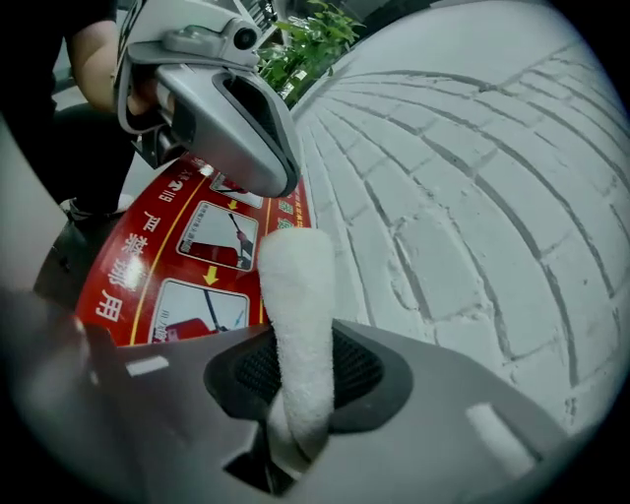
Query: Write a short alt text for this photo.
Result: Gripper holding a white cloth near a brick wall
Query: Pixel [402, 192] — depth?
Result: ~18.2 cm
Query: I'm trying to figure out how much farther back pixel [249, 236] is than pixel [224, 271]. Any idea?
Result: ~3.1 cm
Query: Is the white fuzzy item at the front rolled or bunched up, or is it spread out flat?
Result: Rolled or bunched up
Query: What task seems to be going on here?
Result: Someone seems to be using a hand-held gripper to handle a white cloth.
